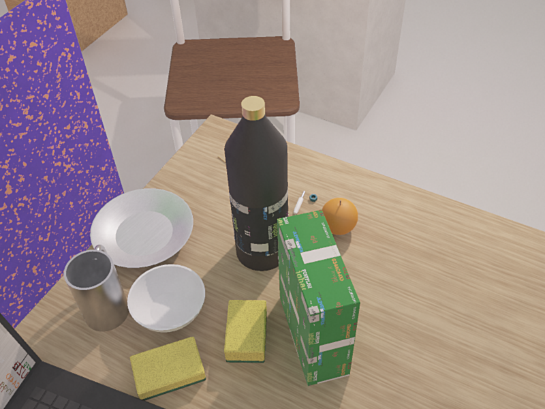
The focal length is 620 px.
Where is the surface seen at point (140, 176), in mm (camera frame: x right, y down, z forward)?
(-518, -108, 2444)

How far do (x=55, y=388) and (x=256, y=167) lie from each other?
419 millimetres

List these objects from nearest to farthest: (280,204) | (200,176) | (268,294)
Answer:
(280,204)
(268,294)
(200,176)

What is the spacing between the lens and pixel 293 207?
3.596ft

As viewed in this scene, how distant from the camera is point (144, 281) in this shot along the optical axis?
96.3 cm

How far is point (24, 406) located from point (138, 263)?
0.875 feet

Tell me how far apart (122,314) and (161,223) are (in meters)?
0.194

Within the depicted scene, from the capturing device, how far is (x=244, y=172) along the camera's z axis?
839mm

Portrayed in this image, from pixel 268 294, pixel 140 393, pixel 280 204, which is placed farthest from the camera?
pixel 268 294

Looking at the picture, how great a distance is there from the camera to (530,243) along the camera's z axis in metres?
1.031

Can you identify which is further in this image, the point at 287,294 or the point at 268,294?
the point at 268,294

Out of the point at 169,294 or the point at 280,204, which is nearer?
the point at 280,204

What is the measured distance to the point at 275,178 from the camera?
859 millimetres

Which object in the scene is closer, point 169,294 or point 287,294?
point 287,294

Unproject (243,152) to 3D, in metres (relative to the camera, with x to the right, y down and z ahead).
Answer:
(-0.039, -0.069, 0.828)

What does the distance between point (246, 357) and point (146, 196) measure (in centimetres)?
36.6

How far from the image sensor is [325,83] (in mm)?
2491

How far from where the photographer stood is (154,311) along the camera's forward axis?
958mm

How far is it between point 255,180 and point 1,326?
0.388 metres

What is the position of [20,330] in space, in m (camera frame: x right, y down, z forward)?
(-0.384, 0.191, 0.947)

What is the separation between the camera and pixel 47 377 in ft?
2.891

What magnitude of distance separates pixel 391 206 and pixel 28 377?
0.639m

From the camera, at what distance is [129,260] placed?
39.87 inches
